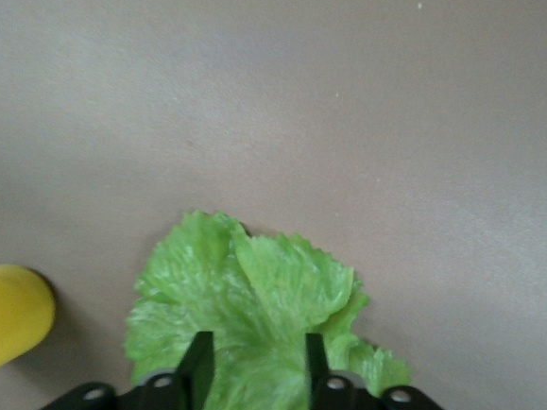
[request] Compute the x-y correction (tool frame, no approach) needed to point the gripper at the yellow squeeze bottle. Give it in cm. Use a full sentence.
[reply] In the wrist camera view, aligning the jaws with the yellow squeeze bottle takes a move of 11.3 cm to the left and 2.4 cm up.
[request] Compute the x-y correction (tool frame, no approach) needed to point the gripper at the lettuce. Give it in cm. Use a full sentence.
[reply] In the wrist camera view, aligning the jaws with the lettuce takes a move of 0.0 cm to the right and 2.5 cm up.
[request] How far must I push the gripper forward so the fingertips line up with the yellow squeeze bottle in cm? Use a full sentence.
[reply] The forward distance from the fingertips along the gripper's axis to the yellow squeeze bottle is 0.7 cm.
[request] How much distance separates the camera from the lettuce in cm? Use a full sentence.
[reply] The estimated depth of the lettuce from the camera is 17.4 cm.
